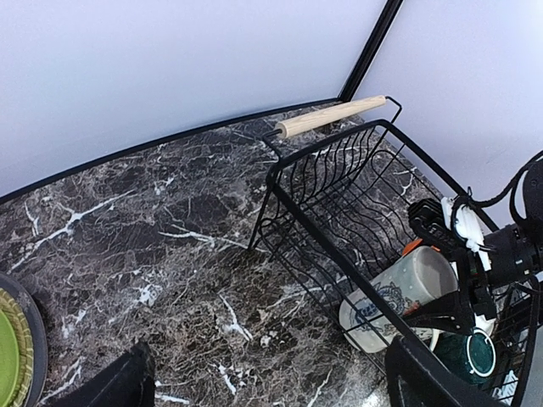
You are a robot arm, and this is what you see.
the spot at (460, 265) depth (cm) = 23.2
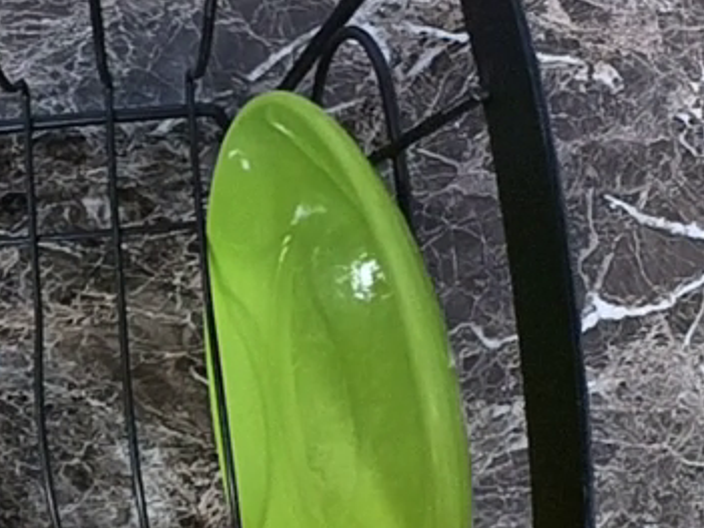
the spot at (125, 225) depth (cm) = 22.3
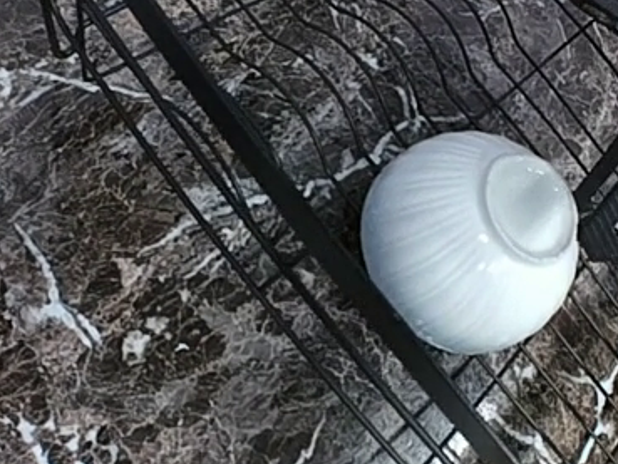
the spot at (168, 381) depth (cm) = 25.9
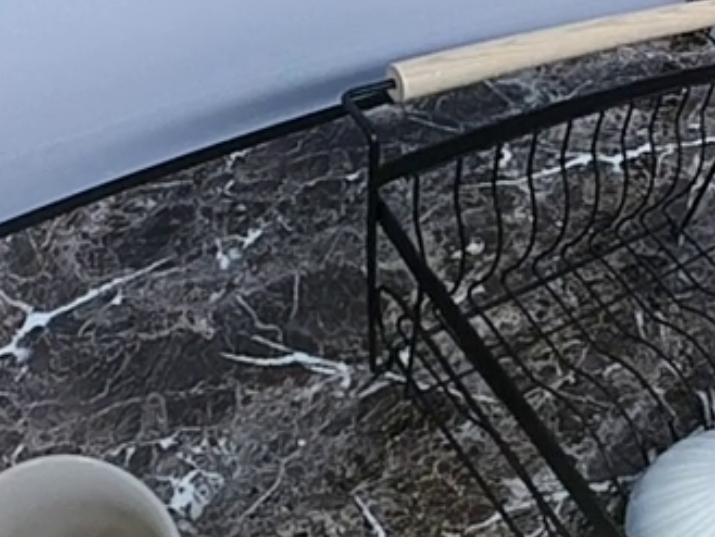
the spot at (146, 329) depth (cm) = 46.7
